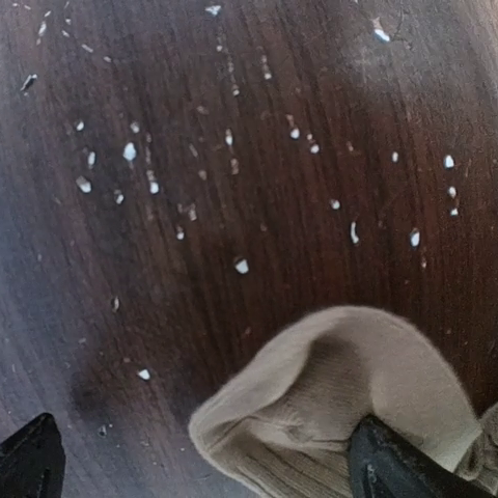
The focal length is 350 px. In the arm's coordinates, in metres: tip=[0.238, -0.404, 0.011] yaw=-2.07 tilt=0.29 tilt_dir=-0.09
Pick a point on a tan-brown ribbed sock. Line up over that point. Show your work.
Tan-brown ribbed sock: at (275, 427)
Where the gripper would land: (208, 432)
Offset right in the image ≈ 0.020 m
Offset up in the image ≈ 0.004 m
Image right, in the arm's axes = (cos(yaw), sin(yaw)) = (cos(-2.07), sin(-2.07)) = (-0.479, -0.878)
Image up, in the arm's axes = (-sin(yaw), cos(yaw)) = (0.878, -0.479)
Move = offset right * image right + offset up * image up = 0.020 * (-0.479, -0.878) + 0.004 * (0.878, -0.479) = (-0.006, -0.019) m
New position = tip + move = (0.238, -0.404) + (-0.006, -0.019) = (0.232, -0.423) m
Distance to move = sqrt((-0.006)^2 + (-0.019)^2) = 0.01992 m
Already lined up (within 0.02 m)? 0.01992 < 0.02, so yes
